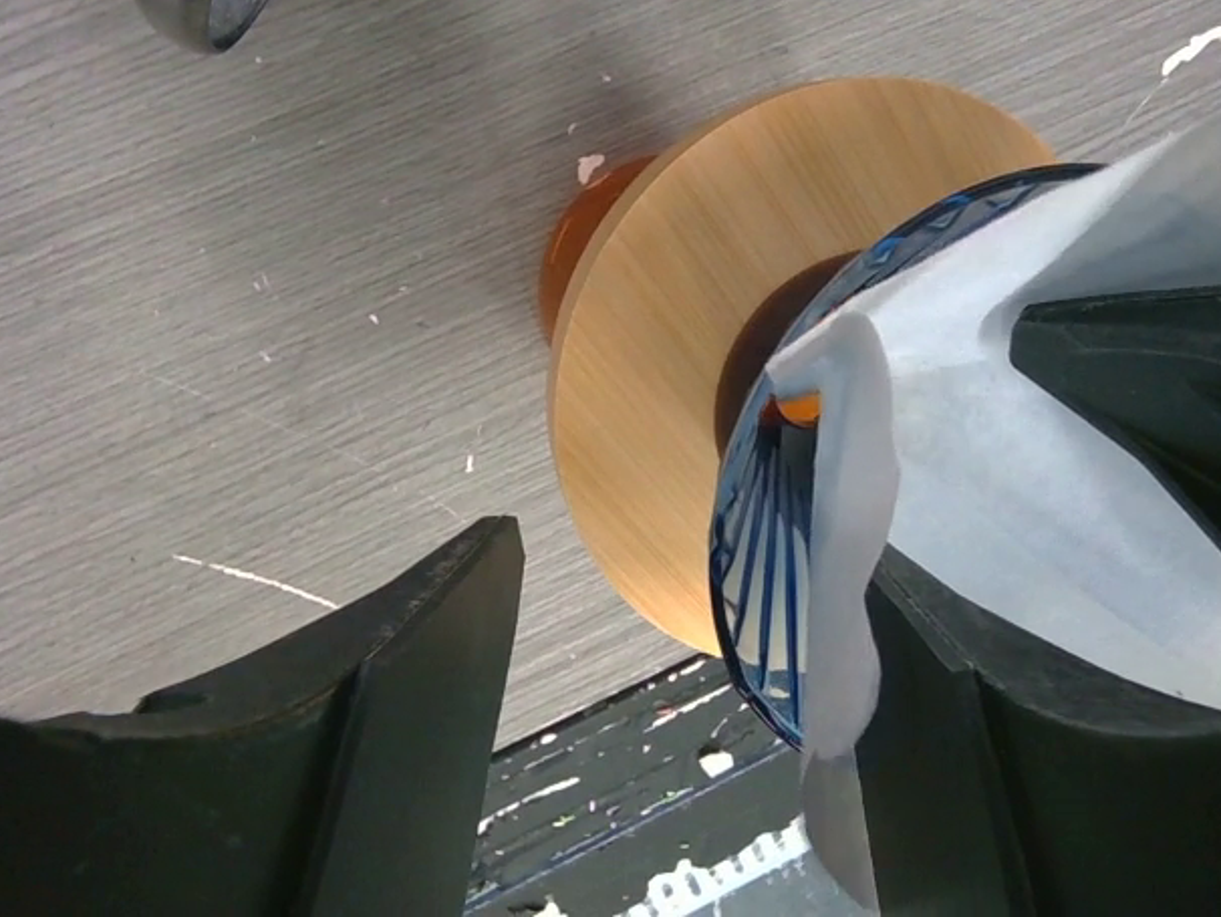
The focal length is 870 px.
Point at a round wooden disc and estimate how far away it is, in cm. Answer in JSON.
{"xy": [782, 190], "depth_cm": 15.1}
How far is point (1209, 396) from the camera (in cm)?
11.5
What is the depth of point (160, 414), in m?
0.264
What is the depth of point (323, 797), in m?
0.069
